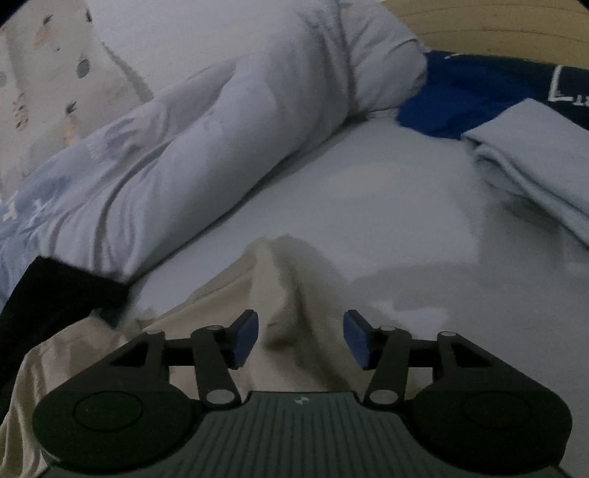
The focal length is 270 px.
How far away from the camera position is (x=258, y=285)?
0.226m

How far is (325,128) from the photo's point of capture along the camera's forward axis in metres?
0.513

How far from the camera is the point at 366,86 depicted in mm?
553

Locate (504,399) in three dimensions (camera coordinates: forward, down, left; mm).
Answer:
(47, 38, -50)

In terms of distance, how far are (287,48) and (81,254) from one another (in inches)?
20.36

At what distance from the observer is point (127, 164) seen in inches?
17.90

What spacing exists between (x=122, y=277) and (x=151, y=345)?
0.336 metres

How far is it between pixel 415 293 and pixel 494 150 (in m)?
0.180

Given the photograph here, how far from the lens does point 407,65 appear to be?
20.20 inches

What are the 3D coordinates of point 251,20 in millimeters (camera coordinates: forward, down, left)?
(733, -858, 205)

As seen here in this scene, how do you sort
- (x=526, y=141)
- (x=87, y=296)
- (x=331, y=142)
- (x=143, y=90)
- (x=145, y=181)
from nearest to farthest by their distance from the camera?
(x=526, y=141)
(x=87, y=296)
(x=145, y=181)
(x=331, y=142)
(x=143, y=90)

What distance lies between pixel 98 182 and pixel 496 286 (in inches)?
24.92

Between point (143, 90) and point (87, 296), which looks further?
point (143, 90)

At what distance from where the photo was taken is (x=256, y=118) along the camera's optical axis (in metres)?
0.402

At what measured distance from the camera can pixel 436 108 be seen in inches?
17.38

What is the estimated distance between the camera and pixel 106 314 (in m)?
0.310

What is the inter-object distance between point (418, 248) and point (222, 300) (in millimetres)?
174

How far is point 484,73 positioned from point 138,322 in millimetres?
814

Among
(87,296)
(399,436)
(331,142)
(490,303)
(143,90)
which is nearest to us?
(399,436)

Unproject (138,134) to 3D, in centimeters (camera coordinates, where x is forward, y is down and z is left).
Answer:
(48.8, -25.9, 37.7)

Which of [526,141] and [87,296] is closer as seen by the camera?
[526,141]

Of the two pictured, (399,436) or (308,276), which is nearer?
(399,436)

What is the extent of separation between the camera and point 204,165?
0.375 m
